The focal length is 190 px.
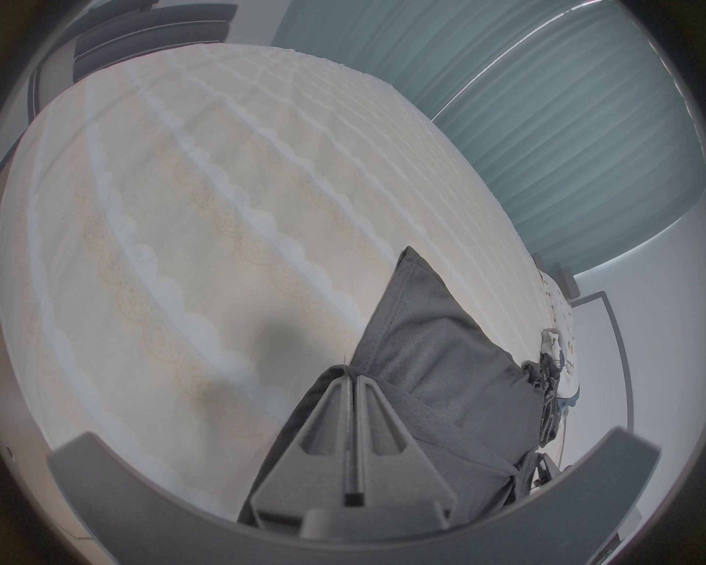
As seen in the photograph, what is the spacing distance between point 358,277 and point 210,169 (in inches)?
5.89

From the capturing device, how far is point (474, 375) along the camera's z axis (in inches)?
6.72

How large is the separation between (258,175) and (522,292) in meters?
0.698

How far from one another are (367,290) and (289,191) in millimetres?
106

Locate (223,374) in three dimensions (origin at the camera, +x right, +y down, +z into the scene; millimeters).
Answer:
(-68, 48, 83)

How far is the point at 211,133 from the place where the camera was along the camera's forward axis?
0.404 feet

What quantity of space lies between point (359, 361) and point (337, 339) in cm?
2.2

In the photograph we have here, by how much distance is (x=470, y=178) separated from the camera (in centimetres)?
62.3

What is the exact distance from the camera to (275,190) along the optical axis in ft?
0.461

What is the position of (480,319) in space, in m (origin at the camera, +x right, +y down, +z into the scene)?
(0.189, 0.054, 0.246)

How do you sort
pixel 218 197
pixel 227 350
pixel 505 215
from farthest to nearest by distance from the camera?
pixel 505 215 > pixel 218 197 > pixel 227 350

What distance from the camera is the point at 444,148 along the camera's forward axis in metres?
0.586

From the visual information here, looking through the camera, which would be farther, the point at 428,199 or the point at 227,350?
the point at 428,199

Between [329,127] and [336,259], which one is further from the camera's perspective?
[329,127]

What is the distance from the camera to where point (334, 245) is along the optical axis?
0.152 metres

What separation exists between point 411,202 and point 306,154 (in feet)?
0.502

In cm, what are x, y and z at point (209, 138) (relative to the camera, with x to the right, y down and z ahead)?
(-13.0, -13.2, 12.1)

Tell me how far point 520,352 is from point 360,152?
0.492 meters

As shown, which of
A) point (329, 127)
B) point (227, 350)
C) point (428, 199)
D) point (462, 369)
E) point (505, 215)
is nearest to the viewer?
point (227, 350)

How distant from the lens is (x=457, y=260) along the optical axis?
26.4 cm

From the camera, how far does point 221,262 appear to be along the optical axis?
0.103 m

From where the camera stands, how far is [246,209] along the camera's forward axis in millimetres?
122

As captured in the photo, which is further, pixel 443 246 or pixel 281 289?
pixel 443 246
